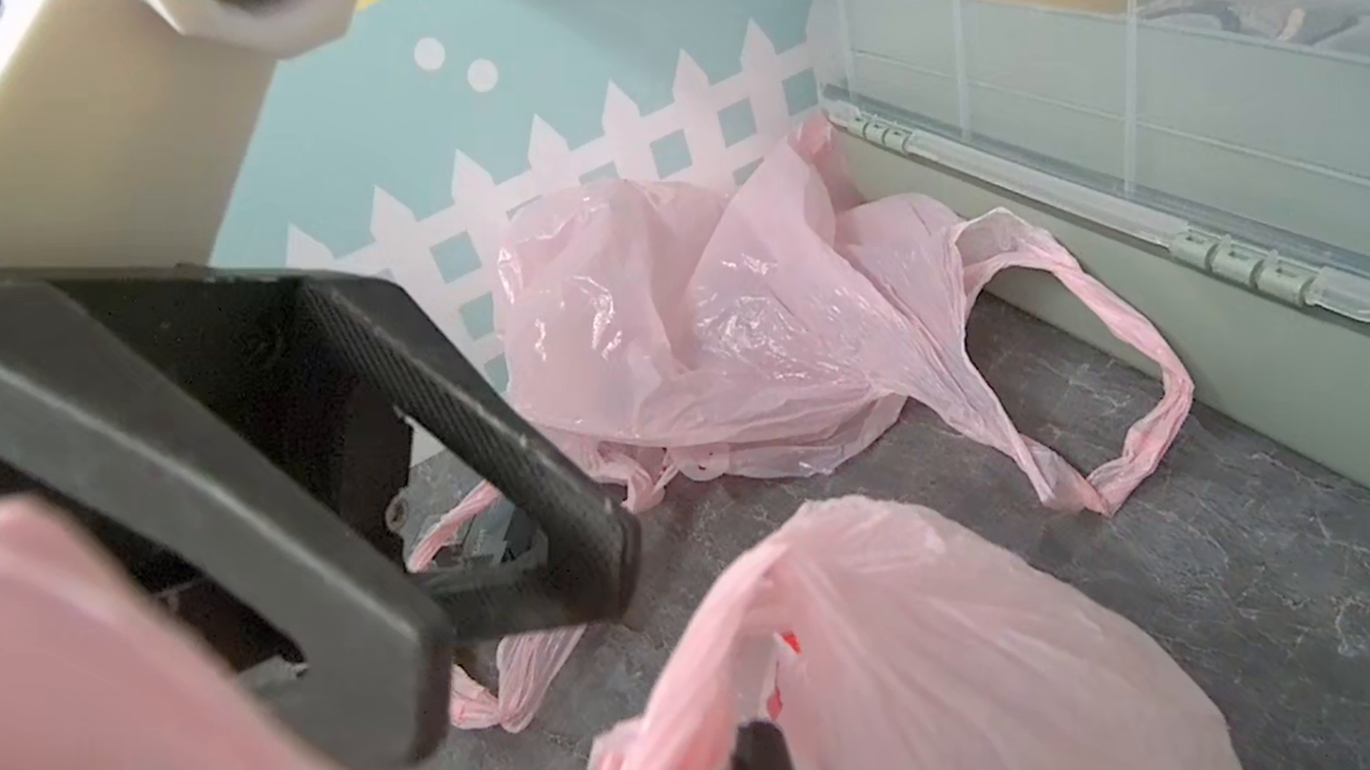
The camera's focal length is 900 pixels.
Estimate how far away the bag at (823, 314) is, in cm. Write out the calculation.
Actual span ≈ 35.8 cm
Edge pixels: (497, 312), (1143, 316)
Apparent span = √((1143 - 497)² + (316 - 312)²) = 646 px
Depth = focal length · actual span / apparent span = 900 · 35.8 / 646 = 49.9 cm
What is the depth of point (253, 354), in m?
0.154
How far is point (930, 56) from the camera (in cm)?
51.8
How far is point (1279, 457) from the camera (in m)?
0.424
